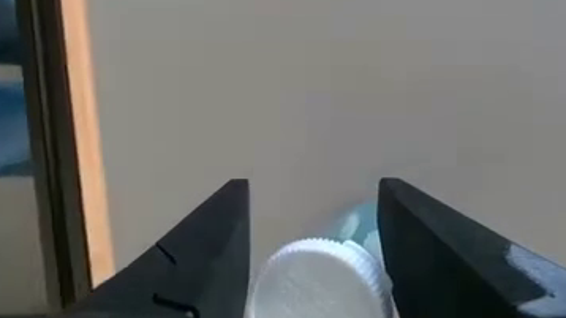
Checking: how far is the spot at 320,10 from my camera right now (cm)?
14.6 cm.
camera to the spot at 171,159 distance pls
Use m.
Around 0.163 m.
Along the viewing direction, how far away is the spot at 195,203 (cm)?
Its depth is about 16.0 cm.
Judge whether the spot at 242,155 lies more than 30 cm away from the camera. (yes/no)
No
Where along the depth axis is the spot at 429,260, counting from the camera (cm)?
The camera is 8.2 cm from the spot at 429,260.
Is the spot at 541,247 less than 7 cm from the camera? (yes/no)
No
